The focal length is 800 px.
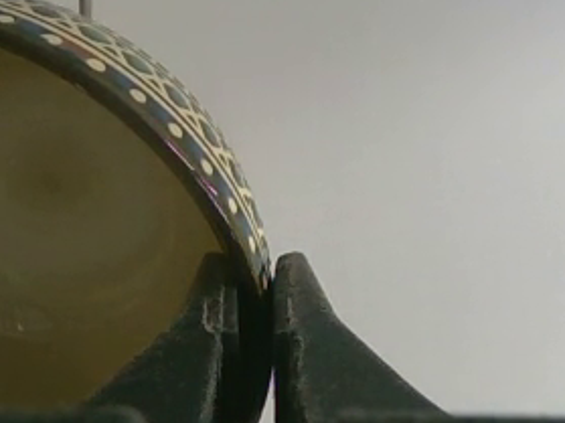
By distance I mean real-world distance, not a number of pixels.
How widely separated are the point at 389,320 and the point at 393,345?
0.020m

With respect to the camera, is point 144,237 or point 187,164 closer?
point 187,164

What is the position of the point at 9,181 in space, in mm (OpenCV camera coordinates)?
(-60, -7, 173)

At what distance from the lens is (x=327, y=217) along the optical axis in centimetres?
63.3

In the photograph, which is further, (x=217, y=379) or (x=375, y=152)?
(x=375, y=152)

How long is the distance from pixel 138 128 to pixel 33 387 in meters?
0.084

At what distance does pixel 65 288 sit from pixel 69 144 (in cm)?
3.5

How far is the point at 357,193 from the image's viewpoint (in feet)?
2.064

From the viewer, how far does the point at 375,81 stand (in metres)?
0.618

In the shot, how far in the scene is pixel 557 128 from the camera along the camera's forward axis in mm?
615

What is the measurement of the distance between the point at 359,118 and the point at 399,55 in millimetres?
57

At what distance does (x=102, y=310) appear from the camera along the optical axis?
0.180 m

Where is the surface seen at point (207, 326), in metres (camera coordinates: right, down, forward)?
(-0.010, 0.015, 0.103)

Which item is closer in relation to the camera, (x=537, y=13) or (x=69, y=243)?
(x=69, y=243)

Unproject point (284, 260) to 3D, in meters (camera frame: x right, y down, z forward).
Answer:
(0.000, 0.008, 0.138)

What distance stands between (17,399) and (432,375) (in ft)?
1.675

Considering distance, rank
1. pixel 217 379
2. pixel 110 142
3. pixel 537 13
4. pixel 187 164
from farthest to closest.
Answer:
1. pixel 537 13
2. pixel 110 142
3. pixel 187 164
4. pixel 217 379

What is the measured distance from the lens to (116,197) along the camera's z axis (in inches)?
6.75

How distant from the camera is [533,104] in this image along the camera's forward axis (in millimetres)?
614

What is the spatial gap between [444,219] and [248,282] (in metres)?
0.520

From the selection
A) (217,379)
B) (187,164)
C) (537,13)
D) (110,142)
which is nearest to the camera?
(217,379)

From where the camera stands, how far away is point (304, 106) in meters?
0.623

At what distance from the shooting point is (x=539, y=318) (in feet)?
2.076
